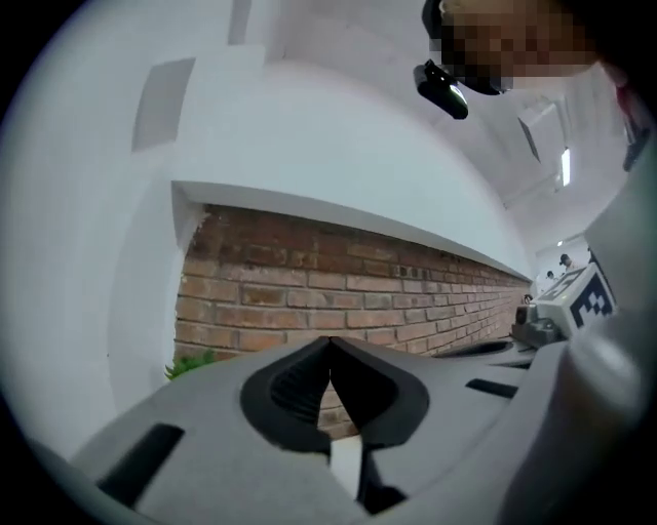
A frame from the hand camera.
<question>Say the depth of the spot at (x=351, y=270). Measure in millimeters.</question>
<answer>504 millimeters</answer>
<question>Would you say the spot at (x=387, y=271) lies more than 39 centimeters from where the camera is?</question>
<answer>yes</answer>
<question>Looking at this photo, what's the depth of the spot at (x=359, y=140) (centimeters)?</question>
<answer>46.4 centimeters</answer>
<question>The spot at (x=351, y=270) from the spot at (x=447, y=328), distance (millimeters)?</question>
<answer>557 millimeters</answer>
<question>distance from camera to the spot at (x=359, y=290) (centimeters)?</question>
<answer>49.1 centimeters</answer>
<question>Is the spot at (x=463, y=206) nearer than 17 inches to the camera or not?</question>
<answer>no</answer>
